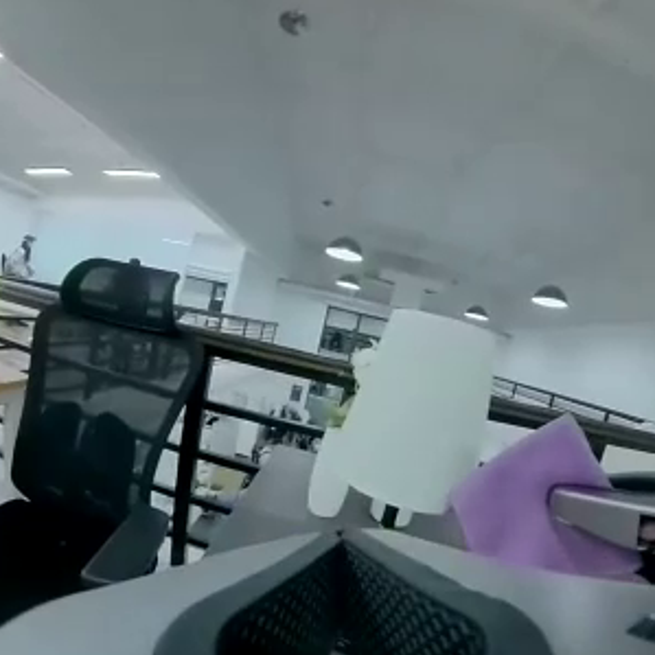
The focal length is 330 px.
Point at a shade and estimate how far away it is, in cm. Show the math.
Pixel: (415, 432)
Edge pixels: (391, 502), (452, 319)
Apparent span = sqrt((452 - 391)^2 + (502 - 319)^2) = 193 px
Physical span ≈ 17.2 cm
Distance = focal length * physical span / apparent span = 330 * 17.2 / 193 = 29.4 cm
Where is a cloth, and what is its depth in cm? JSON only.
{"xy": [502, 502], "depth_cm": 23.5}
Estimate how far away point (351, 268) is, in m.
6.96
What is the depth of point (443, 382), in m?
0.28
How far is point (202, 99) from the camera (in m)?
2.26
